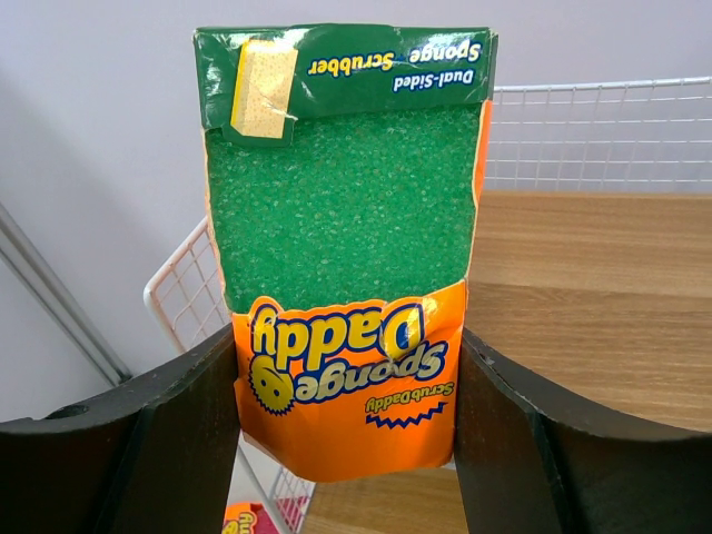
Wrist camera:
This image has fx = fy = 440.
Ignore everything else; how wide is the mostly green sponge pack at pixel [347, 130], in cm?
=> About 6.4 cm.
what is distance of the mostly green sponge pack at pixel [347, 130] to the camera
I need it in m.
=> About 0.101 m.
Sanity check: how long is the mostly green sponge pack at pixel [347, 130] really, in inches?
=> About 4.6 in.
